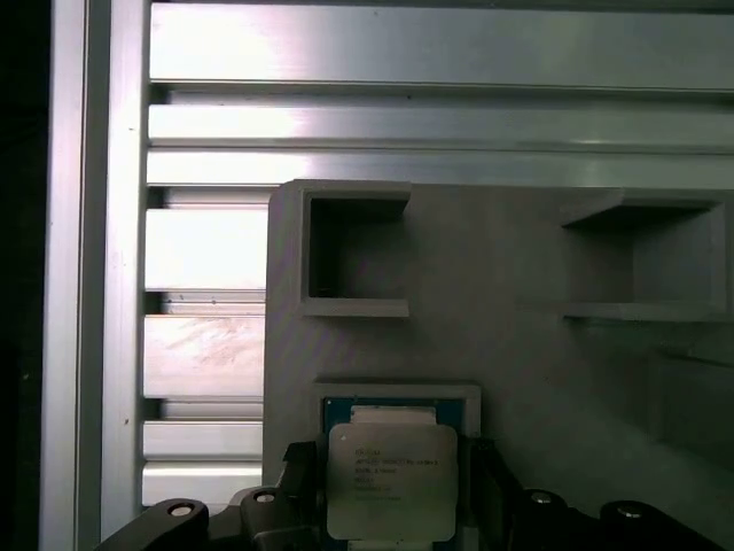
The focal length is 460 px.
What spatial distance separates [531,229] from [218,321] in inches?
4.79

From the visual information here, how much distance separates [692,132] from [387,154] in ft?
0.397

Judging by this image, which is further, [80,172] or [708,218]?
[80,172]

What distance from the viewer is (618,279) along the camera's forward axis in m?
0.167

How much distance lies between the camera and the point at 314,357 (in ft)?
0.540

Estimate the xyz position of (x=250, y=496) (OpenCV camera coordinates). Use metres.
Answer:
(-0.028, 0.053, 0.111)

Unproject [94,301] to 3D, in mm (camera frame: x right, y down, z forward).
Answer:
(-102, 8, 170)

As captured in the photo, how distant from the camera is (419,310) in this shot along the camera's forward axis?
6.54 inches

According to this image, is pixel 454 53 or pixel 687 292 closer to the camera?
pixel 687 292

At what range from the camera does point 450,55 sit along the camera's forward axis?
0.576 ft

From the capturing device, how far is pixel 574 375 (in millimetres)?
166

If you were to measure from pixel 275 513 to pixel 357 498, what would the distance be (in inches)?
2.09

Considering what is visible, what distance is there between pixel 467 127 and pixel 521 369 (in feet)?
0.306

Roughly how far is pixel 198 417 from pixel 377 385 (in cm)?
7.1

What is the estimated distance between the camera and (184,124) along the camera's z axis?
0.173m

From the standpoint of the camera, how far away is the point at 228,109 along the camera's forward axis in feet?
0.571

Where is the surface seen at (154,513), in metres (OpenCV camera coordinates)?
(-0.049, 0.054, 0.105)

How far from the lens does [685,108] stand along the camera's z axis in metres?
0.178

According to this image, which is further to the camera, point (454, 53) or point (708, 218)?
point (454, 53)

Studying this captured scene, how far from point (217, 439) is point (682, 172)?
0.207m

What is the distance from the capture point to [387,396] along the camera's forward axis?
15.3cm
